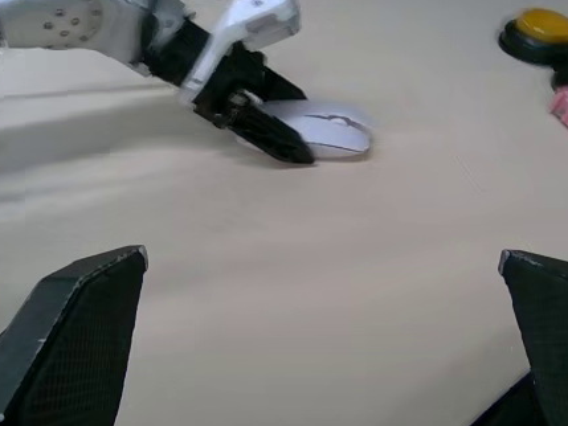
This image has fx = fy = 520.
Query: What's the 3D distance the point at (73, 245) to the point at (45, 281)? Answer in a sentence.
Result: My estimate is 26 cm.
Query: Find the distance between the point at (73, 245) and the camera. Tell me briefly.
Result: Depth: 32 cm.
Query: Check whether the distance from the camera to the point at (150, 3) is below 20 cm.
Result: no
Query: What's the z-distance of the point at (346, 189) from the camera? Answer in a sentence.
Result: It's roughly 38 cm from the lens.
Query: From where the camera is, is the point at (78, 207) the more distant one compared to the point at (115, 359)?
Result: yes
